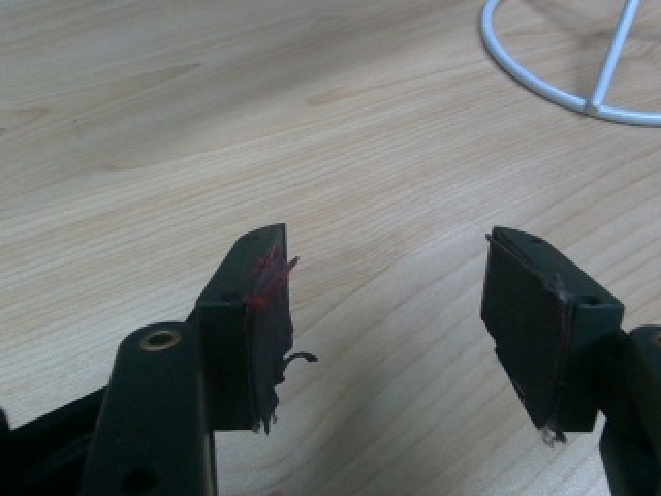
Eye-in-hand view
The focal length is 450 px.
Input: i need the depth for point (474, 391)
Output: 130 millimeters.
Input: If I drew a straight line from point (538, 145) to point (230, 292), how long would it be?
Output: 160 millimeters.
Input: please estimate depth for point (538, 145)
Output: 186 millimeters.
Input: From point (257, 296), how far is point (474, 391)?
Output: 83 millimeters.
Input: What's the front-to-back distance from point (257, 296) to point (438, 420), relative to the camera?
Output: 48 millimeters.
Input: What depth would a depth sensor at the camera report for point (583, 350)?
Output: 73 millimeters.
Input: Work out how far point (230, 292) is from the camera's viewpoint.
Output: 77 millimeters.
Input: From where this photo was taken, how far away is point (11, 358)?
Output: 140 millimeters.
